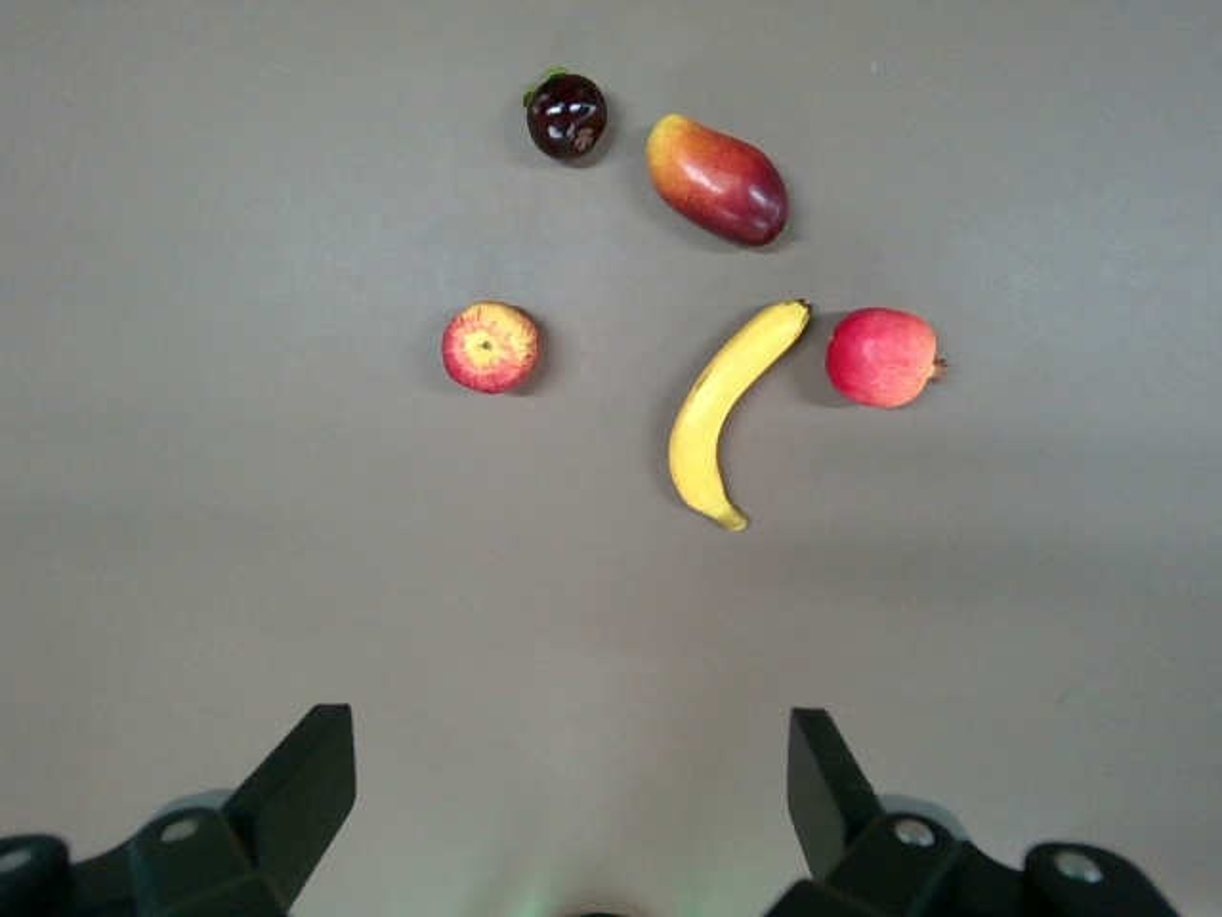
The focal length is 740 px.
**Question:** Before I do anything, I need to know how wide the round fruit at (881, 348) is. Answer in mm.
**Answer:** Approximately 78 mm.

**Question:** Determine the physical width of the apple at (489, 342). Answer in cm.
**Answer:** Best guess: 7 cm.

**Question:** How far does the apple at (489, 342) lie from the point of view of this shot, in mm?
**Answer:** I'd say 560 mm.

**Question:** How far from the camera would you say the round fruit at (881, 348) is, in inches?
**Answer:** The round fruit at (881, 348) sits about 21 in away.

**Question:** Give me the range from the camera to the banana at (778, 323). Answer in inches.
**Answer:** Close to 22 in.

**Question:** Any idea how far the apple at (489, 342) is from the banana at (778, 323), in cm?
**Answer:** About 22 cm apart.

